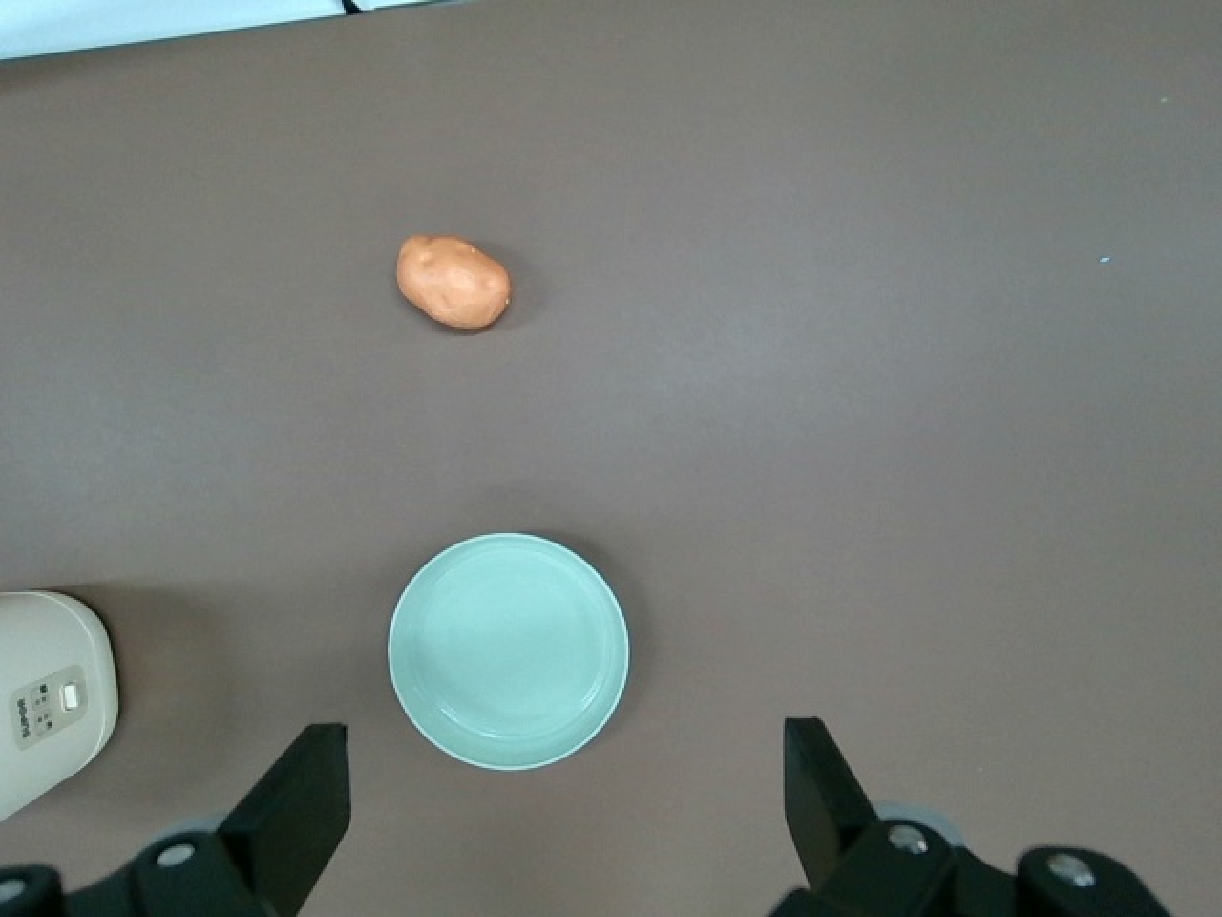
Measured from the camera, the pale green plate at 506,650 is 62.6 centimetres away.
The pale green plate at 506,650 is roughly 19.9 centimetres across.
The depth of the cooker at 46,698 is 53.7 centimetres.
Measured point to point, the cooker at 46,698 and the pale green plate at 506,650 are 33.9 centimetres apart.
